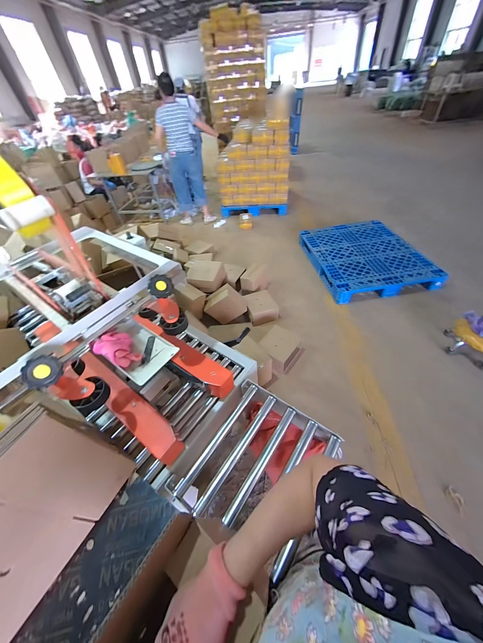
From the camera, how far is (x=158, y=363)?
0.567 m

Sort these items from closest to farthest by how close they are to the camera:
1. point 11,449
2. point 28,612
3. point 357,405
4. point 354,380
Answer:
1. point 11,449
2. point 28,612
3. point 357,405
4. point 354,380

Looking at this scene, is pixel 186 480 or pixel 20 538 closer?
pixel 20 538

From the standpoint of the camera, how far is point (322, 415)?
1.958 metres

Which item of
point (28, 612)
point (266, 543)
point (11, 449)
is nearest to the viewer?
point (266, 543)

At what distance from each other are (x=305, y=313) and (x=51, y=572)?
2654 mm

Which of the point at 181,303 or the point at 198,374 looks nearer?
the point at 198,374

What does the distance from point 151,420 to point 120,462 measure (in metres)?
0.120

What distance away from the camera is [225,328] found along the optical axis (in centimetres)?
233.8

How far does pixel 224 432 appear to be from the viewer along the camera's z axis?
0.767 metres

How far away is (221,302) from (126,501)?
5.579 ft

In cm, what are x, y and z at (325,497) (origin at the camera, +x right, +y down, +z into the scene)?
(10.2, 21.4, 28.1)

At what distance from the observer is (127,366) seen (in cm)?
56.6

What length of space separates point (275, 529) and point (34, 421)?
466 millimetres

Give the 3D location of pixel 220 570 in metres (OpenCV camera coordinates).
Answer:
(-0.027, 0.319, 0.296)

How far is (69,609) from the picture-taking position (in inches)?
19.55

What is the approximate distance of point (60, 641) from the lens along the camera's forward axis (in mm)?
473

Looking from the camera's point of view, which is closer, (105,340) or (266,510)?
(266,510)

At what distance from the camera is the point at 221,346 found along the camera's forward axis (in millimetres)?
946

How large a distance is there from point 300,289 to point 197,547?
8.733ft

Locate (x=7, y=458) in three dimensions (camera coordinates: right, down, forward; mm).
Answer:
(-413, 242, 409)

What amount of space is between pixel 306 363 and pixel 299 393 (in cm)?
28.5

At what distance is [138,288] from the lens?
0.640 meters
